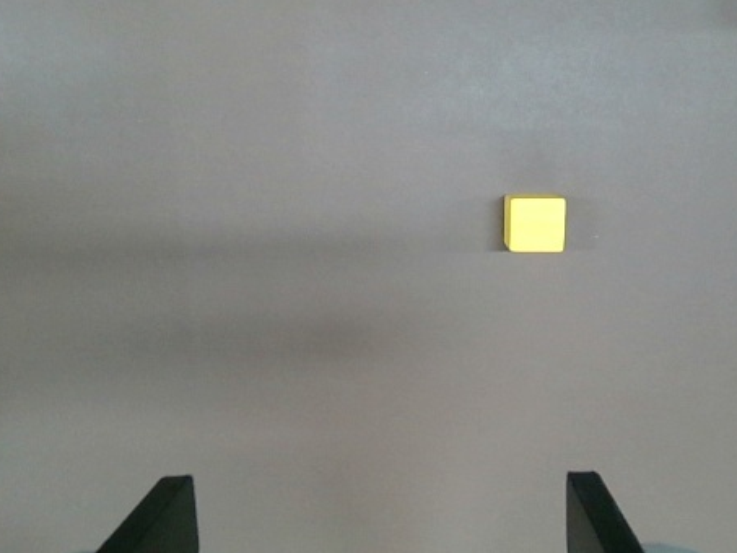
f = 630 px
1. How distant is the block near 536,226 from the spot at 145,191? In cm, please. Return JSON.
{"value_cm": 38.3}
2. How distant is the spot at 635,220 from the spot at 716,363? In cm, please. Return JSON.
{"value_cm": 17.5}
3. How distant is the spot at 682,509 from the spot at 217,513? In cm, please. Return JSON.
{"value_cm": 50.4}
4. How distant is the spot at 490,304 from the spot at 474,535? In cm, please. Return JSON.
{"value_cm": 26.0}
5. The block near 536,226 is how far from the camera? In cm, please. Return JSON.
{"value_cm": 56.5}
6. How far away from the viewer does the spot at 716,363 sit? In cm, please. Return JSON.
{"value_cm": 61.9}
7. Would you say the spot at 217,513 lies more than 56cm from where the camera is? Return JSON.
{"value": true}
